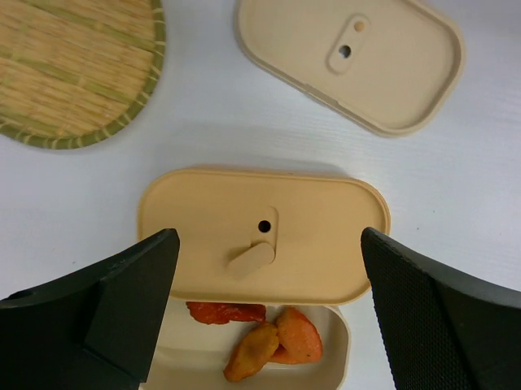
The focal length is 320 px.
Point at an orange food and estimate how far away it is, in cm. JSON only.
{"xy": [256, 348], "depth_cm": 28.5}
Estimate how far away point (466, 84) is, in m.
0.272
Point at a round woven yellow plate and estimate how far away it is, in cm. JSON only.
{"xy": [82, 60], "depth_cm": 25.4}
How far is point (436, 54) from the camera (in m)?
0.258
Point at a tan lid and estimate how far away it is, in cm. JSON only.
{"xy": [266, 237], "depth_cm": 24.5}
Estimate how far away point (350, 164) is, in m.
0.283
